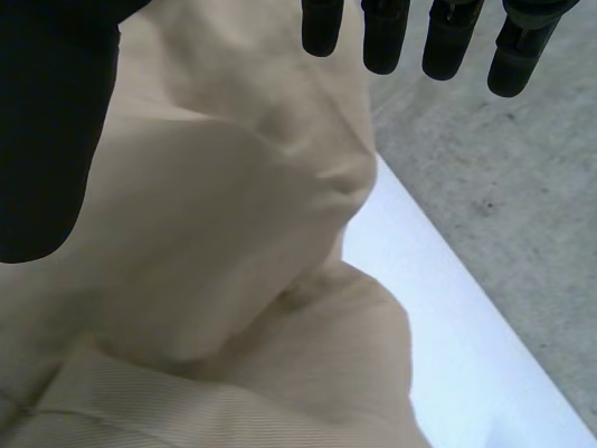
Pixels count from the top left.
A string stretched from the spot at <579, 26> to the spot at <504, 206> would measure 231 mm.
From the camera's viewpoint, the closer of the spot at <510, 426> and the spot at <584, 374> is the spot at <510, 426>.
Seen from the camera, the spot at <456, 101> lies at a depth of 605 mm.
